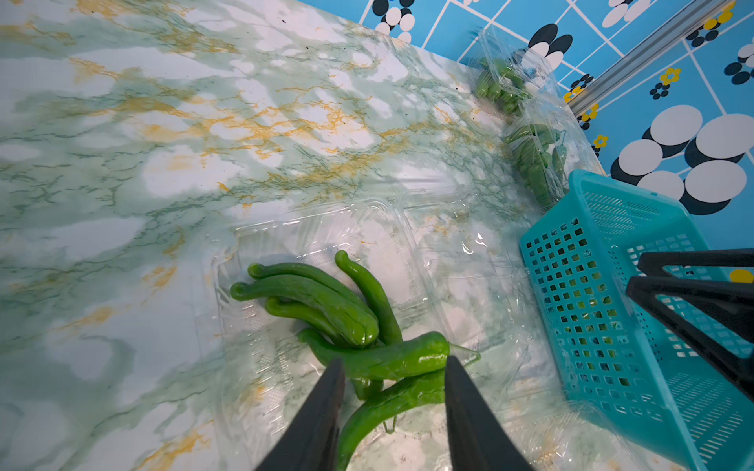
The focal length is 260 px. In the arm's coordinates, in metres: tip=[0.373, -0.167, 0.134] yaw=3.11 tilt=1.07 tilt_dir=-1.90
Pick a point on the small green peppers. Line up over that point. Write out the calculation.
Small green peppers: at (325, 302)
Spot straight below the gripper: (309, 377)
Offset right in the picture ≈ -0.003 m
Offset up in the picture ≈ 0.042 m
Picture right, in the arm's axes = (cos(yaw), sin(yaw)) = (cos(3.11), sin(3.11)) = (-1.000, 0.032)
Picture up, in the arm's axes = (-sin(yaw), cos(yaw)) = (-0.032, -1.000)
Move = offset right × picture right + offset up × picture up = -0.003 × (-1.000, 0.032) + 0.042 × (-0.032, -1.000) = (0.002, -0.042) m
Target = tip + move = (0.373, -0.167) + (0.002, -0.042) = (0.375, -0.209) m
Length of the move = √(0.002² + (-0.042)²) = 0.042 m
Already lined up (within 0.02 m)? 0.042 ≥ 0.02, so no
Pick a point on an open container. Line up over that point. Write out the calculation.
Open container: at (407, 228)
Spot straight below the gripper: (309, 377)
Offset right in the picture ≈ 0.083 m
Offset up in the picture ≈ 0.132 m
Picture right, in the arm's axes = (cos(yaw), sin(yaw)) = (cos(3.11), sin(3.11)) = (-1.000, 0.032)
Picture up, in the arm's axes = (-sin(yaw), cos(yaw)) = (-0.032, -1.000)
Move = offset right × picture right + offset up × picture up = 0.083 × (-1.000, 0.032) + 0.132 × (-0.032, -1.000) = (-0.087, -0.129) m
Target = tip + move = (0.373, -0.167) + (-0.087, -0.129) = (0.286, -0.296) m
Length of the move = √((-0.087)² + (-0.129)²) = 0.156 m
Already lined up (within 0.02 m)? 0.156 ≥ 0.02, so no
